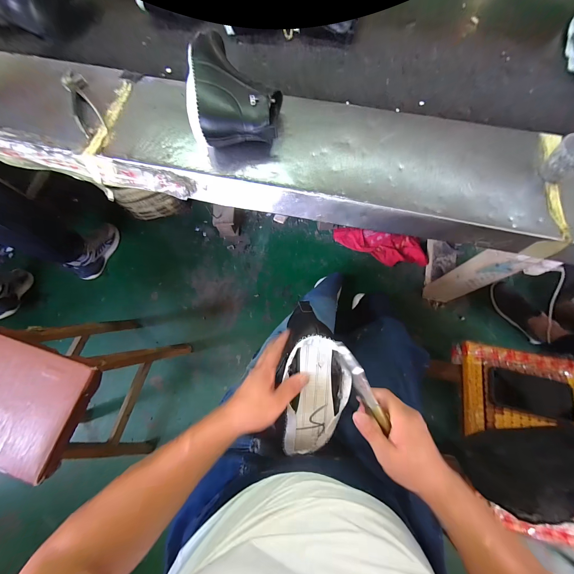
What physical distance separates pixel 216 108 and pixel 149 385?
0.993m

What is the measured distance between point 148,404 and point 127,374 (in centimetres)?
16.4

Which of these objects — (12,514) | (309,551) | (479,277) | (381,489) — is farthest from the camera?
(12,514)

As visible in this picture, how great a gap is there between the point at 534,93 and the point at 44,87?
103.2cm

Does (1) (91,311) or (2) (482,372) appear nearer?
(2) (482,372)

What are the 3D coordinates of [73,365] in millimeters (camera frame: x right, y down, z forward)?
(-460, 170, 531)

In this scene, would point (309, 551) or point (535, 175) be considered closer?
point (309, 551)

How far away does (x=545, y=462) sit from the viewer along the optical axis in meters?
0.462

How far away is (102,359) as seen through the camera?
0.613 metres

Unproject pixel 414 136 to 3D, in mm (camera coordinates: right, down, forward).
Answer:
(234, -276, 451)

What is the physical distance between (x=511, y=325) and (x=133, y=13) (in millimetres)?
1656

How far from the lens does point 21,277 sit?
103.0 centimetres

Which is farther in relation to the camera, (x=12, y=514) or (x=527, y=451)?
(x=12, y=514)

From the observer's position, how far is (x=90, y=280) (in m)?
1.109

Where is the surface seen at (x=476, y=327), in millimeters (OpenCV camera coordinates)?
(816, 173, 1060)

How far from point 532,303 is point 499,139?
35.35 inches

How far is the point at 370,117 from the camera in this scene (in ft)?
1.540

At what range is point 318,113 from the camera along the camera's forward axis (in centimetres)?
48.0

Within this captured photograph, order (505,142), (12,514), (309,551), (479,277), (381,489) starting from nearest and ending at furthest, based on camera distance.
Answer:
(309,551) → (381,489) → (505,142) → (479,277) → (12,514)

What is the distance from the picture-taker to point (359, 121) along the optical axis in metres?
0.466

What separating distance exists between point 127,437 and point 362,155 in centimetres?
112.7

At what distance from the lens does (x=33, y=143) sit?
1.598ft

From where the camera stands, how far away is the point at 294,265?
3.739 feet
